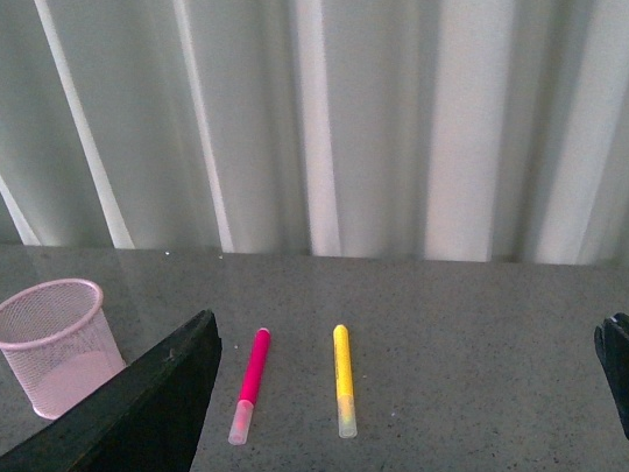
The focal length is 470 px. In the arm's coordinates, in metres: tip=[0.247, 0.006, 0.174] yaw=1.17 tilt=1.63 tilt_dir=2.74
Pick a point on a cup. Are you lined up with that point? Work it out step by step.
Cup: at (56, 345)
Spot straight below the gripper: below the image
Offset right in the image: about -0.264 m
Offset up in the image: about 0.207 m
Image right, in the arm's axes = (cos(yaw), sin(yaw)) = (cos(1.17), sin(1.17)) = (0.390, 0.921)
Image up, in the arm's axes = (-sin(yaw), cos(yaw)) = (-0.921, 0.390)
Move = offset right * image right + offset up * image up = -0.264 * (0.390, 0.921) + 0.207 * (-0.921, 0.390) = (-0.294, -0.162) m
Goal = tip + move = (0.247, 0.006) + (-0.294, -0.162) = (-0.047, -0.156) m
Length of the move = sqrt((-0.294)^2 + (-0.162)^2) = 0.336 m
Lined up (within 0.02 m)? 0.336 >= 0.02, so no
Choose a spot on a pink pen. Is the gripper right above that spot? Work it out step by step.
Pink pen: at (249, 382)
Spot straight below the gripper: below the image
Offset right in the image: about -0.125 m
Offset up in the image: about 0.247 m
Image right, in the arm's axes = (cos(yaw), sin(yaw)) = (cos(1.17), sin(1.17)) = (0.390, 0.921)
Image up, in the arm's axes = (-sin(yaw), cos(yaw)) = (-0.921, 0.390)
Move = offset right * image right + offset up * image up = -0.125 * (0.390, 0.921) + 0.247 * (-0.921, 0.390) = (-0.276, -0.019) m
Goal = tip + move = (0.247, 0.006) + (-0.276, -0.019) = (-0.029, -0.013) m
Length of the move = sqrt((-0.276)^2 + (-0.019)^2) = 0.277 m
Lined up (within 0.02 m)? 0.277 >= 0.02, so no
